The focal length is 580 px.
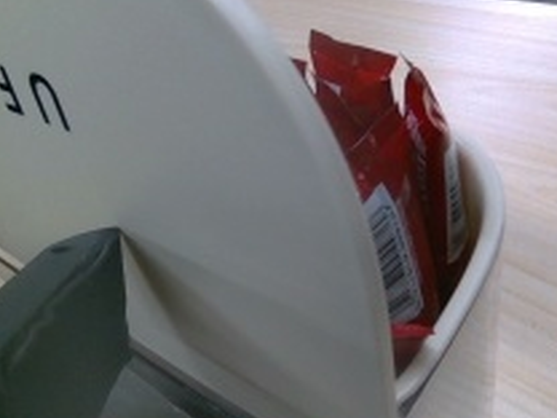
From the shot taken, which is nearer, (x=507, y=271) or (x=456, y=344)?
(x=456, y=344)

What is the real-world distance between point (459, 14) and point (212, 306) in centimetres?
40.4

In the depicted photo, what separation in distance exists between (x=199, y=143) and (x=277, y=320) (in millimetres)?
29

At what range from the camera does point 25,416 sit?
0.214ft

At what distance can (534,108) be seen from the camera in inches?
13.35

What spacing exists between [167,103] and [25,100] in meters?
0.04

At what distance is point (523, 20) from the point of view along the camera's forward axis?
40.9 centimetres

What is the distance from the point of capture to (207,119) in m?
0.07

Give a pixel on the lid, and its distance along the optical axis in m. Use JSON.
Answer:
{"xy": [65, 127], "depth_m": 0.096}

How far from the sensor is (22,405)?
0.07m

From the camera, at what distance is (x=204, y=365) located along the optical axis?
0.377 feet

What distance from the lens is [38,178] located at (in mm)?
116

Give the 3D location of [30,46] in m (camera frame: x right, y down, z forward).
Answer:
(-0.037, -0.024, 0.088)

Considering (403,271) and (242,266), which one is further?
(403,271)

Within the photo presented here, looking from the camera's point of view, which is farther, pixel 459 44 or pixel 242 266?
pixel 459 44

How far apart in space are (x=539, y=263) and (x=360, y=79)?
0.18m

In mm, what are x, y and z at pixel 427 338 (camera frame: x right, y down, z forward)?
(25, 22, 98)

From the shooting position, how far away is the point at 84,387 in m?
0.08
